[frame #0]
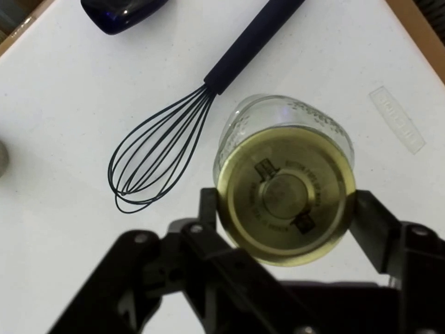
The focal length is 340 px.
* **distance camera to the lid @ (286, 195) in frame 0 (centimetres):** 15.5
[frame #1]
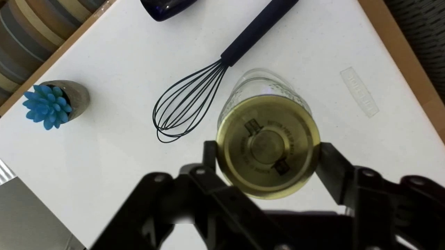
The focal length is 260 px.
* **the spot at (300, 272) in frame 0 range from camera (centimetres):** 37.7
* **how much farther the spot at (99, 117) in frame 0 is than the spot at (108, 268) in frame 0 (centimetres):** 25.1
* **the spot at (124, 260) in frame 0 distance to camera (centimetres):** 10.0
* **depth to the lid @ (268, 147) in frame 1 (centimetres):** 15.5
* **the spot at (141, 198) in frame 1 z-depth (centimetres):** 9.8
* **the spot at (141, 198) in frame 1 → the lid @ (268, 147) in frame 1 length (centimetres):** 8.3
